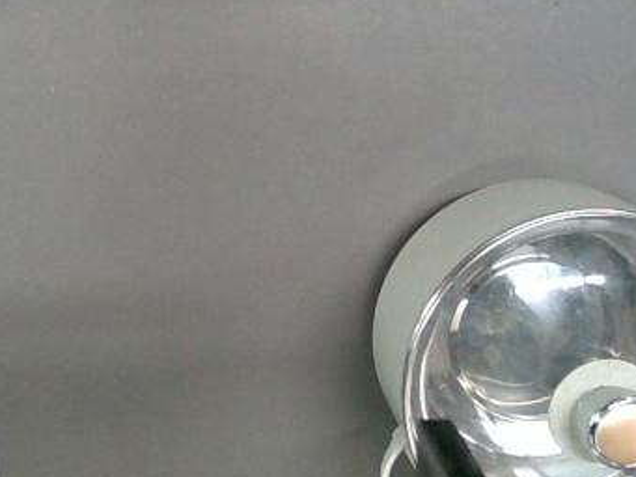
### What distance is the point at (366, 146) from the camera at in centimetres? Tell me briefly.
Looks like 58.5 cm.

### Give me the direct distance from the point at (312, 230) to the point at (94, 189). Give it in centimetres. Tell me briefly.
About 18.1 cm, straight-line.

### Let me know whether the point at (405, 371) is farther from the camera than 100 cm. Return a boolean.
False

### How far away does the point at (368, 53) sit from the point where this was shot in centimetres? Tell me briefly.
Depth: 56.9 cm.

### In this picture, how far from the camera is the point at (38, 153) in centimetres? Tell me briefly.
About 56.1 cm.

